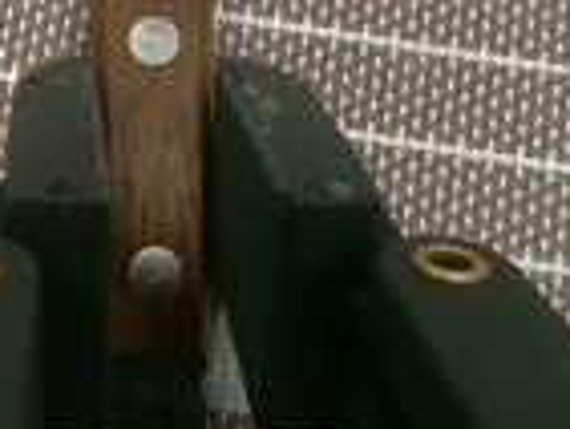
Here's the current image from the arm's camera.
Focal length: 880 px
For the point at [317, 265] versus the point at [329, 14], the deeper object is the point at [329, 14].
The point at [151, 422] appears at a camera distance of four inches.
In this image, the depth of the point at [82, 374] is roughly three inches.
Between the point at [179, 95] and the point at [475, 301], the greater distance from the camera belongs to the point at [179, 95].
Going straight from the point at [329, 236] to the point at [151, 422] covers one inch.
